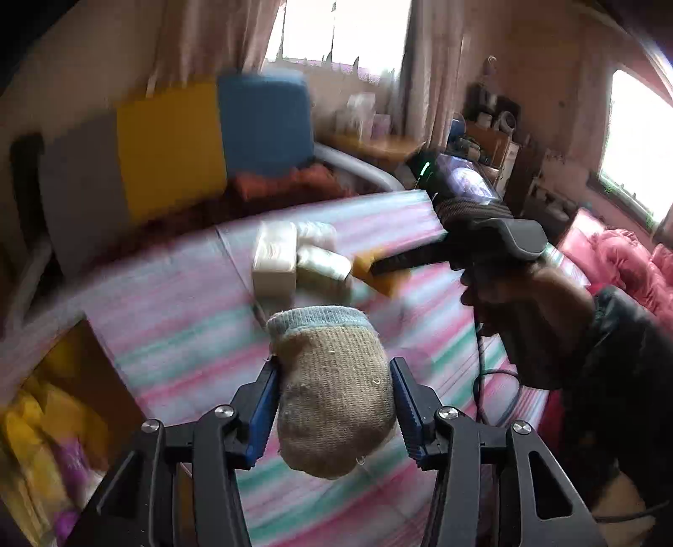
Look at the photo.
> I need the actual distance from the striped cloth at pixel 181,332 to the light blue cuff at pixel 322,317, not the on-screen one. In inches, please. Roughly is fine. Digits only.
9
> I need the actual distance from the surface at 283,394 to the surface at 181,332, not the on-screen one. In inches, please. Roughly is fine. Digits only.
9
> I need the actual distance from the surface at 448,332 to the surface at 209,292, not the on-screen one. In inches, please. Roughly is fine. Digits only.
13
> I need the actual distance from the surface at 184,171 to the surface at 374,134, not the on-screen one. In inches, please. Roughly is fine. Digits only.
38
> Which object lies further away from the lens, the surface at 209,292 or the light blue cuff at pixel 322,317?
surface at 209,292
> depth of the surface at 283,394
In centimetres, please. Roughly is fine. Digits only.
10
